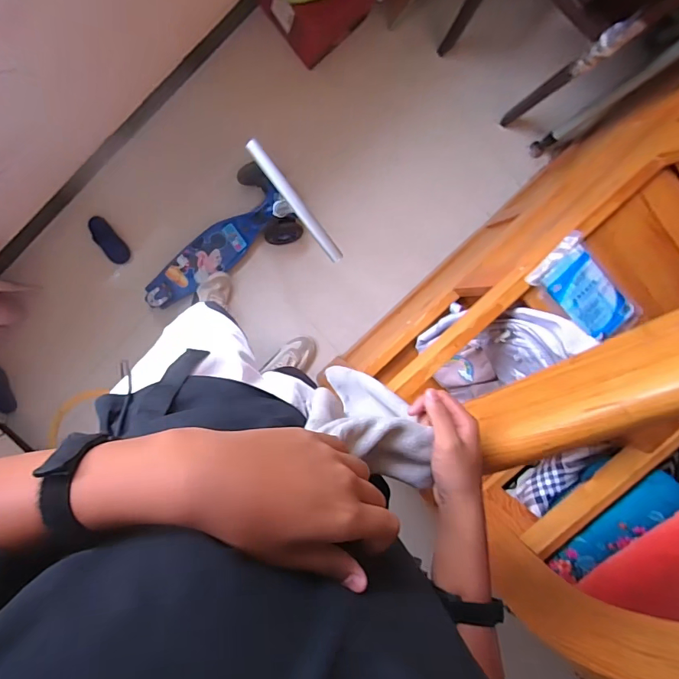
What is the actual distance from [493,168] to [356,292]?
61.2 cm

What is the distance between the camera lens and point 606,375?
1.606 feet

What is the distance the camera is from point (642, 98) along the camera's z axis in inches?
50.96

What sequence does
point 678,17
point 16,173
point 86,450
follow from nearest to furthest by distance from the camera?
point 86,450 → point 16,173 → point 678,17

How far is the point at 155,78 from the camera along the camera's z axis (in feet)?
4.08

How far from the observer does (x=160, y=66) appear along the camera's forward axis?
122.5 centimetres

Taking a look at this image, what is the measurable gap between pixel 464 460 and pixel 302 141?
4.554 ft

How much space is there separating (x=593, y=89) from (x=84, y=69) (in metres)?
1.35

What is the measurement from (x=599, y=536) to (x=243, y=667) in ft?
3.40

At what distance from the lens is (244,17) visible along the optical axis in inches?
51.53

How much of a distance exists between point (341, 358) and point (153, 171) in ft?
2.76

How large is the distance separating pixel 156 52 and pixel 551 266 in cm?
111.8

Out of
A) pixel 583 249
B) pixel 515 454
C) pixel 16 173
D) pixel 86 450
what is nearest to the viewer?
pixel 86 450

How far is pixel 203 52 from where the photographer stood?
4.268 feet

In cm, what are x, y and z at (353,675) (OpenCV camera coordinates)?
(0.6, 16.4, 20.0)

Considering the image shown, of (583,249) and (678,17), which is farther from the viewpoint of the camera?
(678,17)

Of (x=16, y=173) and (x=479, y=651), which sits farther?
(x=16, y=173)

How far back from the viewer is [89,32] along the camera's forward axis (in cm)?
96.2

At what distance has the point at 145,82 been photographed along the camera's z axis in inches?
48.24

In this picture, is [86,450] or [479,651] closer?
[86,450]

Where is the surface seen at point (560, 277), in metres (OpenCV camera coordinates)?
(0.413, -0.109, 0.916)

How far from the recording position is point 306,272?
1.41 meters

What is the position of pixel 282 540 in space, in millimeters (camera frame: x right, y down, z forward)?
(-34, 116, 238)
